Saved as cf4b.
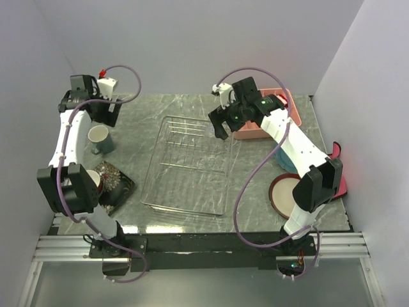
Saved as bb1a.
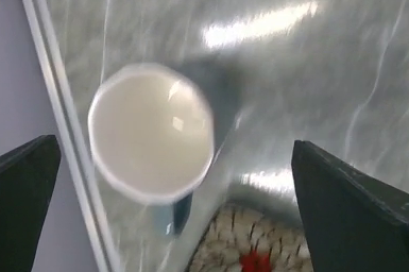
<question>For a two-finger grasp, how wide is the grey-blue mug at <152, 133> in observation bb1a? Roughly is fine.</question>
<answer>To grasp the grey-blue mug at <152, 133> in observation bb1a, the gripper must open about 78 mm.</answer>
